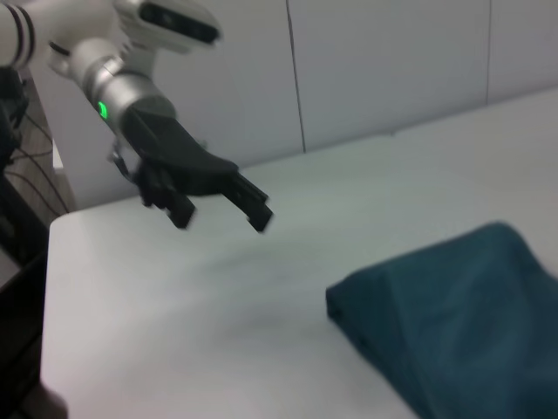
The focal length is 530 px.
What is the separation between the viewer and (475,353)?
428mm

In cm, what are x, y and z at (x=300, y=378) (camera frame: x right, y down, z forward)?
(1.4, 14.1, 45.0)

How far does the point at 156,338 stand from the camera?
20.84 inches

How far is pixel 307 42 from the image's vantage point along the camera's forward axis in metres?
0.848

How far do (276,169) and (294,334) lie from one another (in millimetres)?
426

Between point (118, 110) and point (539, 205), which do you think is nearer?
point (118, 110)

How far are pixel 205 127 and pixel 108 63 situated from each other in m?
0.400

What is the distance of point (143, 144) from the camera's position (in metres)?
0.423

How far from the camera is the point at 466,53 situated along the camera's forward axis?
956 mm

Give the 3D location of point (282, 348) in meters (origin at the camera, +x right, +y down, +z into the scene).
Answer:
(-0.002, 0.126, 0.487)

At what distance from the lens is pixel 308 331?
1.650 feet

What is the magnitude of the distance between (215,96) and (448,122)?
16.37 inches

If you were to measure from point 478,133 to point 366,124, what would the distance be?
0.619 feet

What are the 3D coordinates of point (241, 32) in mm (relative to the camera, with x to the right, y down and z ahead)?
(-66, -274, 811)

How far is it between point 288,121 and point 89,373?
54.1 centimetres

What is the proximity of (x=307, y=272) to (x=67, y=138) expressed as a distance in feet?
1.519

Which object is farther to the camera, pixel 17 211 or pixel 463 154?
pixel 17 211

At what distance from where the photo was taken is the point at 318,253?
0.622m

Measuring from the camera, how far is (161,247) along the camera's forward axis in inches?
27.57

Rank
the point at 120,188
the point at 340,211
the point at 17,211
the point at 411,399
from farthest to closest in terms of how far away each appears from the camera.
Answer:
the point at 17,211 → the point at 120,188 → the point at 340,211 → the point at 411,399

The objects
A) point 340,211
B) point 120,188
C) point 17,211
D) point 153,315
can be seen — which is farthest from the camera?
point 17,211

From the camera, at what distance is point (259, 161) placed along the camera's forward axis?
92.6cm

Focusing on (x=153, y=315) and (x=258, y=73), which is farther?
(x=258, y=73)
